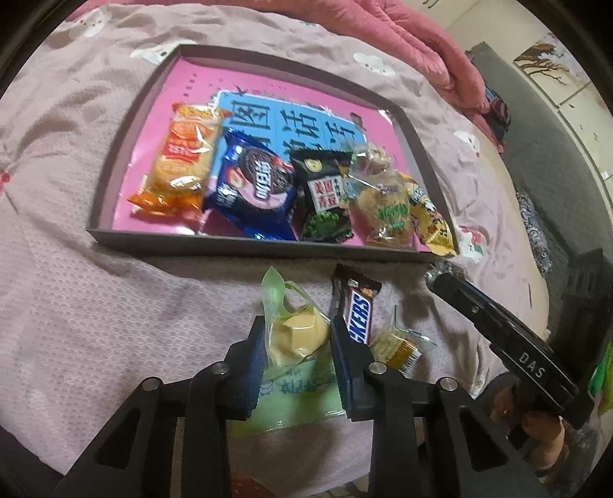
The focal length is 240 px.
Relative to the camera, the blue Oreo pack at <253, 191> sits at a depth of thirteen centimetres.
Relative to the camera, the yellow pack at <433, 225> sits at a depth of eighteen centimetres.
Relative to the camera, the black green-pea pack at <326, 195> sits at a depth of fifteen centimetres.
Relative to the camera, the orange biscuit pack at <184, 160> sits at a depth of twelve centimetres.
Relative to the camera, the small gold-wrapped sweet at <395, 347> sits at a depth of fourteen centimetres.
